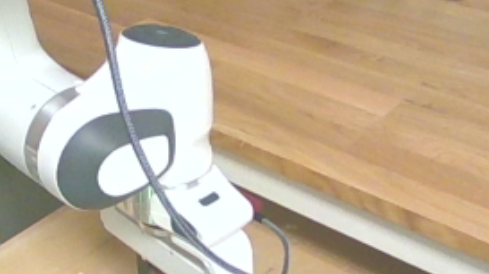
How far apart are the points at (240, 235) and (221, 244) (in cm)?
2.3
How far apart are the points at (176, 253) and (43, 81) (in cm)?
21.1
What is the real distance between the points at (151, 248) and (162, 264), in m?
0.020
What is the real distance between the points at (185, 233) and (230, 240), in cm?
4.2
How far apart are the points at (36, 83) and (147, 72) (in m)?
0.097
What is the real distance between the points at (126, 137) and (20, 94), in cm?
10.9
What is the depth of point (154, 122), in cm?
56.0
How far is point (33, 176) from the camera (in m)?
0.575
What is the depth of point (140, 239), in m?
0.718
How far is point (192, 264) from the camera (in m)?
0.661
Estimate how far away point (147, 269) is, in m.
0.744
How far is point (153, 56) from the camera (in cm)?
56.9
